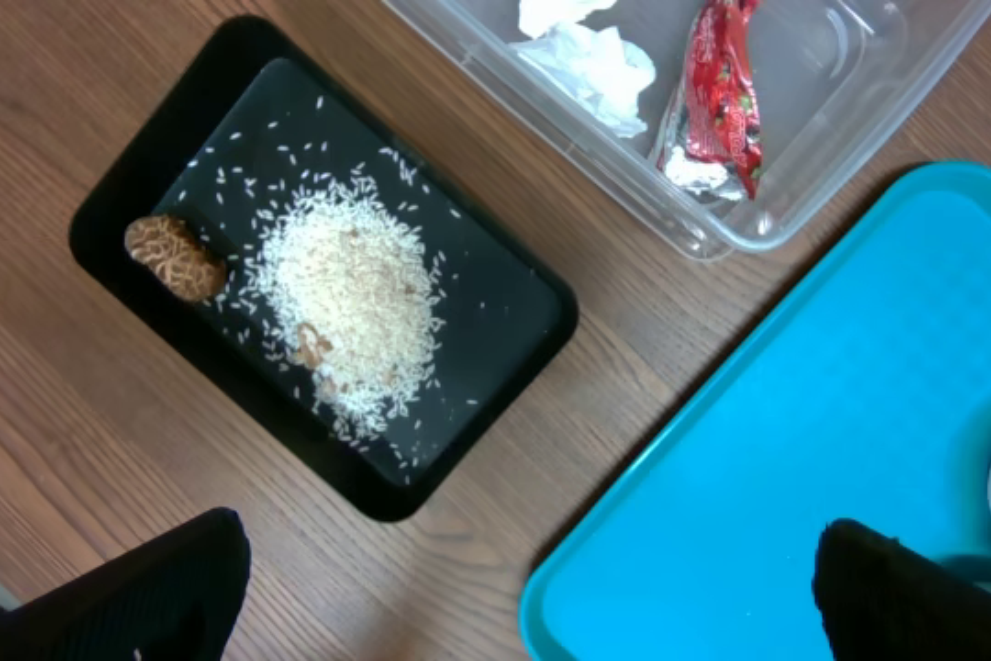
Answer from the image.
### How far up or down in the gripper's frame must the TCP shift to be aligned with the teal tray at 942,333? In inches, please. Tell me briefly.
Shift 3.6 inches down.

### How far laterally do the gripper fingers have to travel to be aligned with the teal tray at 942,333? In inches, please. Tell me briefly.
About 10.1 inches right.

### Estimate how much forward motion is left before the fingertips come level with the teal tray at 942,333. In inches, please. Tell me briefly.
10.4 inches in the pointing direction.

